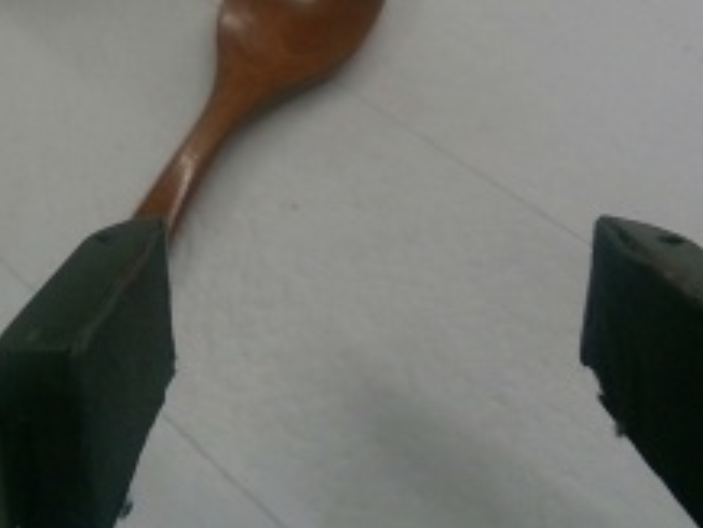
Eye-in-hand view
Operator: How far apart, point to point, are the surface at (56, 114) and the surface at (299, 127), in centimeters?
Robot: Somewhere around 6.4 cm.
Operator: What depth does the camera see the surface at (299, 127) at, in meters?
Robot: About 0.181 m from the camera.
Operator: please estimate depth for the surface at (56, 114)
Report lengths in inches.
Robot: Looks like 7.1 in.
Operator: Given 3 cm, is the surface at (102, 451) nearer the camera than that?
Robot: no
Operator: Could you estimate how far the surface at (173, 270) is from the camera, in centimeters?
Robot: Somewhere near 16.2 cm.
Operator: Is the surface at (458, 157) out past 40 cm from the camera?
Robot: no
